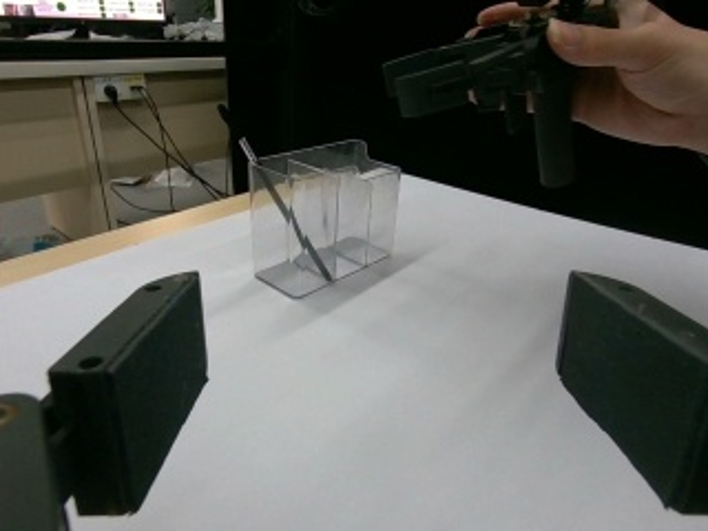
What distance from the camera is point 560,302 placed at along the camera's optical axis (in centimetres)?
41.5

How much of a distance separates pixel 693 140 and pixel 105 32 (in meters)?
1.869

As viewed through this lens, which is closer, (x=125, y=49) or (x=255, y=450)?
(x=255, y=450)

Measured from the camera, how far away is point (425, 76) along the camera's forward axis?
0.906ft

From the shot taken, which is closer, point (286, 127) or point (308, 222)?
point (308, 222)

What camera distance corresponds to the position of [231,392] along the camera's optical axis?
0.946ft

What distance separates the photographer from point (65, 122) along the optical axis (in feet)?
4.628

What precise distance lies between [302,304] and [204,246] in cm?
14.0

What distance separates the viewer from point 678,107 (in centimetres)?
28.0

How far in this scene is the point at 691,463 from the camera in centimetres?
7.2

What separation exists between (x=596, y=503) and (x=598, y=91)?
24.9 centimetres

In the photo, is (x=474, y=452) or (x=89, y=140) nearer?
(x=474, y=452)

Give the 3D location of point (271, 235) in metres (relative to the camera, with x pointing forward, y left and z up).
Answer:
(0.382, 0.066, 0.024)

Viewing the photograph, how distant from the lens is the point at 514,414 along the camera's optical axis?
11.38 inches

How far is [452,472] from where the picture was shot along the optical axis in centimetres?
24.8

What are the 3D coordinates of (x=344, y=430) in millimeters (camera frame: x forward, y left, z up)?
(269, 6, -92)

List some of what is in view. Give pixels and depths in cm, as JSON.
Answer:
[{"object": "holder", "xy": [324, 217], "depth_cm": 37.3}]

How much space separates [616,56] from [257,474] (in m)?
0.290
